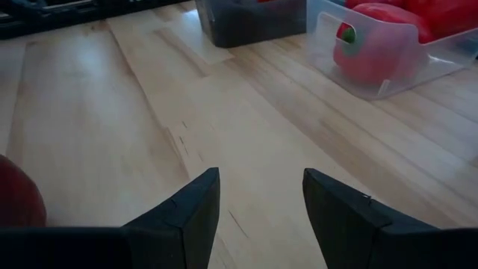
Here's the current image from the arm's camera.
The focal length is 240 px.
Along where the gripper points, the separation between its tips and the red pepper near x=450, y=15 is 16.2 cm.
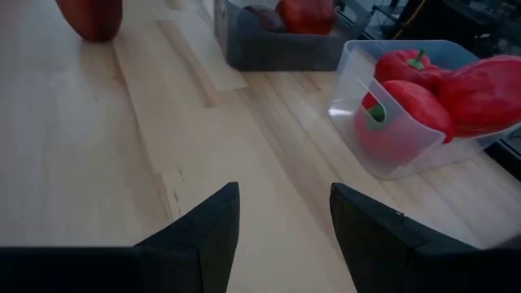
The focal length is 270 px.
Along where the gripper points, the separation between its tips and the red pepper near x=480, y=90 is 15.6 cm.
